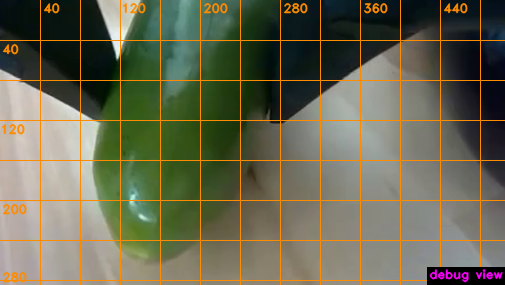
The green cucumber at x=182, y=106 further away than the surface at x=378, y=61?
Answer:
No.
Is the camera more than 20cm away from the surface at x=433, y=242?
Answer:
No.
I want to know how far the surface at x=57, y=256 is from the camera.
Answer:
Approximately 9.6cm.
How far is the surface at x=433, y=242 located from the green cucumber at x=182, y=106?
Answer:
Approximately 7.2cm.
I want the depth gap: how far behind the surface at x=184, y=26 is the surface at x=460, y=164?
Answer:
Approximately 2.3cm.
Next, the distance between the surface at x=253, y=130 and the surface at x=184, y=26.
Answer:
Approximately 2.9cm.
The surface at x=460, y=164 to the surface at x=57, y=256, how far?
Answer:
Approximately 11.7cm.
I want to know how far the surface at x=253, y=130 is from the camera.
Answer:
Approximately 9.1cm.
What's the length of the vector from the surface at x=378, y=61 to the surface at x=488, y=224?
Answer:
Approximately 6.1cm.
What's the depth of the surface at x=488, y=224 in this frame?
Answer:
Approximately 9.9cm.
